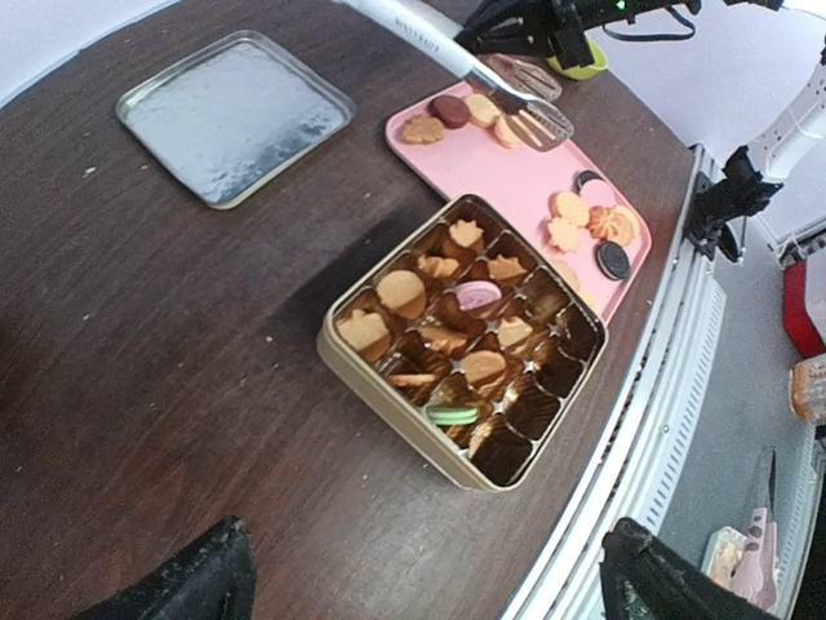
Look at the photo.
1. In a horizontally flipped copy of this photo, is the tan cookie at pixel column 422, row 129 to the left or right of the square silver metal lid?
left
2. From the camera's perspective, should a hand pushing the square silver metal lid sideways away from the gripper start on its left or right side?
right
